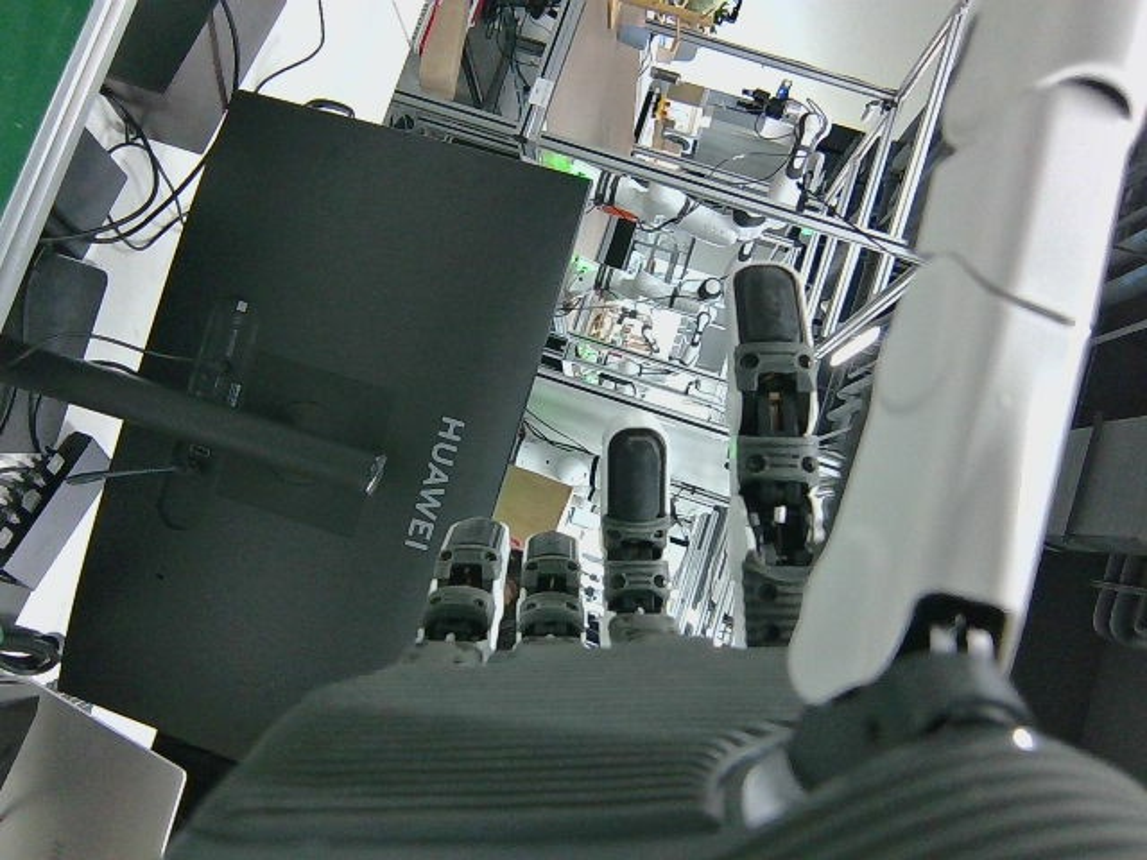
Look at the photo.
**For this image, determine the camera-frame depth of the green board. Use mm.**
about 276 millimetres

